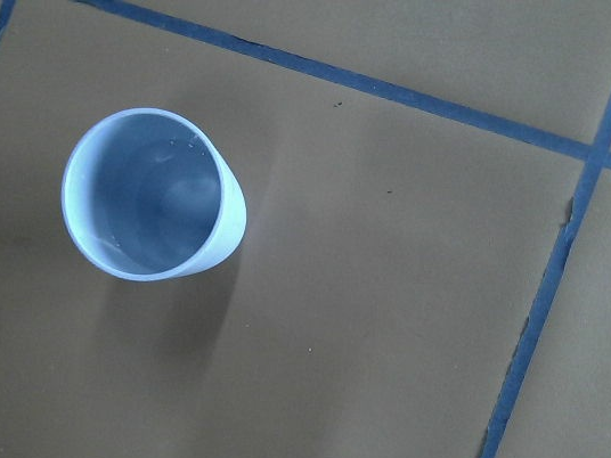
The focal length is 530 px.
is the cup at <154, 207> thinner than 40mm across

nope

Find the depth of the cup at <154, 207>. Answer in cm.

~32.5cm

